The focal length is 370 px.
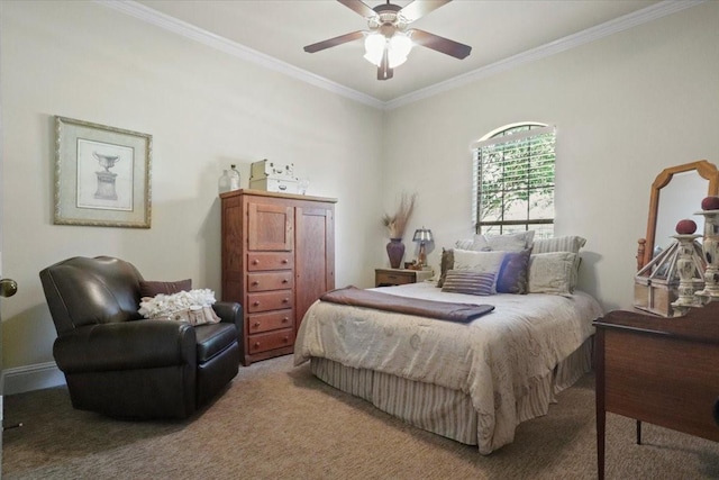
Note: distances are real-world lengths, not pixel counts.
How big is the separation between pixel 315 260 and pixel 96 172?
206cm

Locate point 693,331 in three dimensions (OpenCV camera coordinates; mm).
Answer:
(1171, 319, 1292)

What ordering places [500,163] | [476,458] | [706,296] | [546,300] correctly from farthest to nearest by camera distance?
[500,163]
[546,300]
[476,458]
[706,296]

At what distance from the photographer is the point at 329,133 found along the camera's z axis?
469cm

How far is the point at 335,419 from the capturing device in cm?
227

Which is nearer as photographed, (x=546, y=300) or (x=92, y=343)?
(x=92, y=343)

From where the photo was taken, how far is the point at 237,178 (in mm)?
3721

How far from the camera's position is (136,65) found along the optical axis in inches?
125

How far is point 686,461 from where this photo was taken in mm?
1814

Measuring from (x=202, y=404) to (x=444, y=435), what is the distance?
150cm

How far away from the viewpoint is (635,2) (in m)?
3.02

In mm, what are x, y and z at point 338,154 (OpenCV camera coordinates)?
(-270, -1110, 4793)

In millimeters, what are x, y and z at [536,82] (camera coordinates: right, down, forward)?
(1837, -1633, 3828)

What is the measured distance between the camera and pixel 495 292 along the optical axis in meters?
3.12

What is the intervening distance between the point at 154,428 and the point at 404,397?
147cm

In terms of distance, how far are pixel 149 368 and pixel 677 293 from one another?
2.71 m

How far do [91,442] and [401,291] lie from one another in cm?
227

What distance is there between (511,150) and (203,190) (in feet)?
10.7

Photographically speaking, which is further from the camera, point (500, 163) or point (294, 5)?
point (500, 163)

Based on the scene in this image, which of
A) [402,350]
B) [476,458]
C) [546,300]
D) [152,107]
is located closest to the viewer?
[476,458]

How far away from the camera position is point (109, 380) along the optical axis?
2146 mm

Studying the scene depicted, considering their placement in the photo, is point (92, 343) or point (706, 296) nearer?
point (706, 296)

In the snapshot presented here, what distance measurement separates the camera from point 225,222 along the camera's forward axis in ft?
12.0
